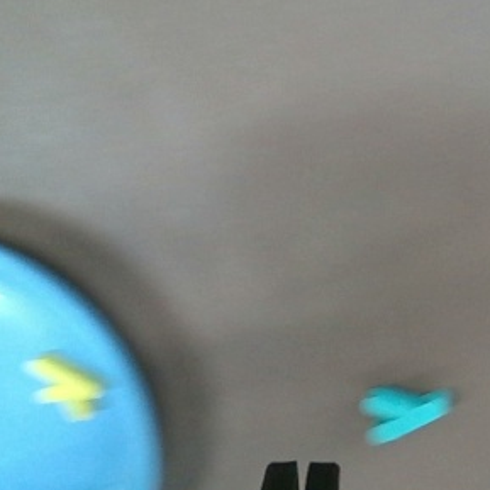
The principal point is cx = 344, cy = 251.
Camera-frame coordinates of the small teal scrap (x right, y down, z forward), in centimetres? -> [2.4, 6.9, 27.9]
